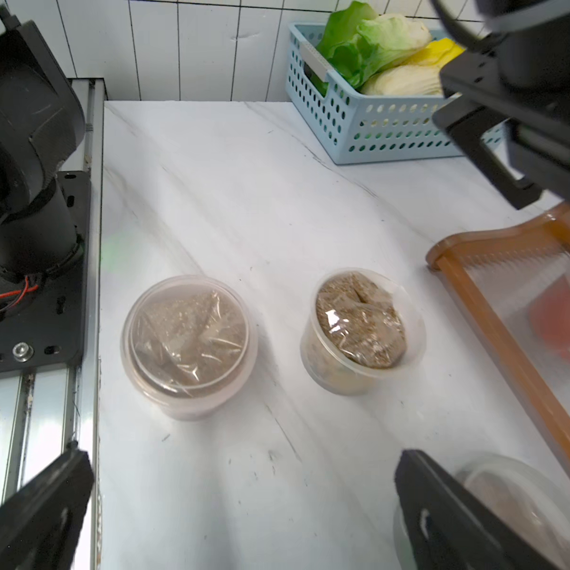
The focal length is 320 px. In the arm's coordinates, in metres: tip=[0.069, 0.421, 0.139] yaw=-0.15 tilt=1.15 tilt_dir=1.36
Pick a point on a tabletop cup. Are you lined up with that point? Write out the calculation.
Tabletop cup: pixel (188, 345)
Going straight down, the gripper lands at: (219, 514)
Offset right in the picture: about -0.027 m
Offset up in the picture: about 0.071 m
Picture right, in the arm's axes = (cos(yaw), sin(yaw)) = (cos(-0.15), sin(-0.15)) = (0.989, -0.149)
Picture up, in the arm's axes = (-sin(yaw), cos(yaw)) = (0.149, 0.989)
Move = offset right * picture right + offset up * picture up = -0.027 * (0.989, -0.149) + 0.071 * (0.149, 0.989) = (-0.016, 0.074) m
Target = tip + move = (0.069, 0.421) + (-0.016, 0.074) = (0.053, 0.495) m
Distance to move = sqrt((-0.016)^2 + 0.074^2) = 0.076 m
Lined up (within 0.02 m)? 0.076 >= 0.02, so no
